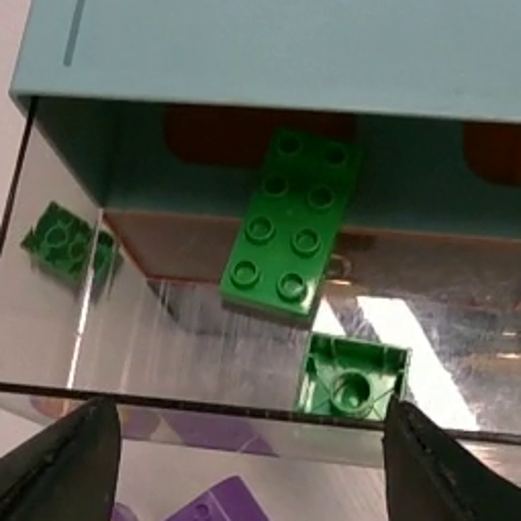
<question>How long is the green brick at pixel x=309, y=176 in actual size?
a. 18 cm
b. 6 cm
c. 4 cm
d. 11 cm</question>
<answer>b.</answer>
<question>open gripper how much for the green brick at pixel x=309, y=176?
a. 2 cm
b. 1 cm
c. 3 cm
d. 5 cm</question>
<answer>c.</answer>
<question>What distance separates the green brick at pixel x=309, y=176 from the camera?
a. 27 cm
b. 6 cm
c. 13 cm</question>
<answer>a.</answer>
